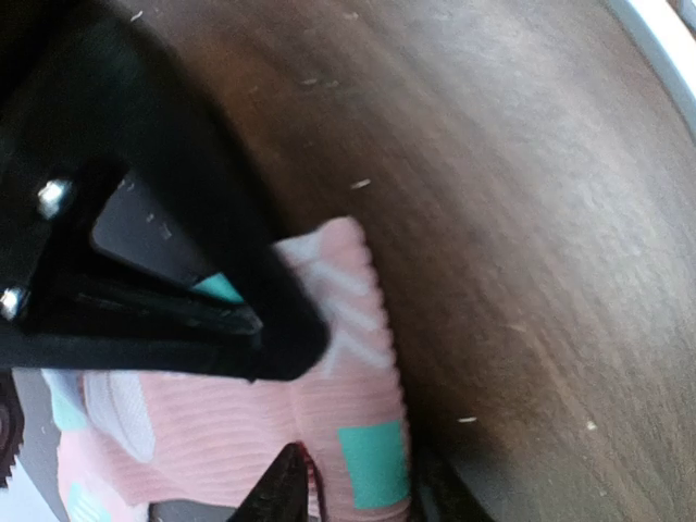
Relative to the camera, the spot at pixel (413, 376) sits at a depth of four inches.
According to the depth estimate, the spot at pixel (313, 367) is three inches from the camera.
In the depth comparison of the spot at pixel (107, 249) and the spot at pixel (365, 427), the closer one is the spot at pixel (365, 427).
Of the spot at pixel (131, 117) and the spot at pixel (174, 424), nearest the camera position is the spot at pixel (131, 117).
